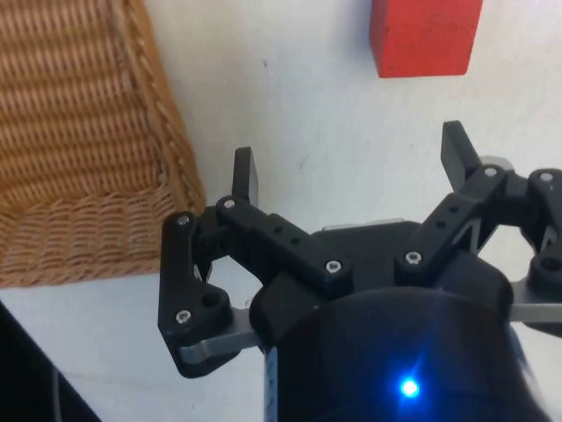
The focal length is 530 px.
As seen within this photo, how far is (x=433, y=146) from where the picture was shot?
39.3 centimetres

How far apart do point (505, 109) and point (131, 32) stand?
0.254 meters

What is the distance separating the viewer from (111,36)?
1.061ft

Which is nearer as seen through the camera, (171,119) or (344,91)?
(171,119)

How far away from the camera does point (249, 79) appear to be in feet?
1.160

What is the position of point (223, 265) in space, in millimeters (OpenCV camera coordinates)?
(-53, 41, 479)

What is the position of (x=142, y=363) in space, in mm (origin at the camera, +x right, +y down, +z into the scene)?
(-153, 156, 588)

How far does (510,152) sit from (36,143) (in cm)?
33.9

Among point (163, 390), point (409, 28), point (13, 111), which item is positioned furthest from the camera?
point (163, 390)

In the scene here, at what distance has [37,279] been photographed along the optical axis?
15.26 inches

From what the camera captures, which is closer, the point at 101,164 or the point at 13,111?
the point at 13,111

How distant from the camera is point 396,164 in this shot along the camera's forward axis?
0.404 m

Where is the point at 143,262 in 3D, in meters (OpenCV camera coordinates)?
(-0.098, 0.030, 0.379)

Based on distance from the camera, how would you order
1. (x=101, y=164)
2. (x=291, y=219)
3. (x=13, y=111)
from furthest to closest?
1. (x=291, y=219)
2. (x=101, y=164)
3. (x=13, y=111)

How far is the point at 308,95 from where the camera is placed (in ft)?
1.187

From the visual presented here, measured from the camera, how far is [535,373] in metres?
0.614

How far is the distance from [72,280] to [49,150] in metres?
0.093

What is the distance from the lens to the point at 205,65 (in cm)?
34.6

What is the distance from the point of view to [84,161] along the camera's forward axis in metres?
0.382

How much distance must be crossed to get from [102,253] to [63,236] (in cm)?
3.6

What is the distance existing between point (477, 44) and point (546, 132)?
9.5 cm

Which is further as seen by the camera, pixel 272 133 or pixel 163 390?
pixel 163 390

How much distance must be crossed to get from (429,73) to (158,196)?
0.210m
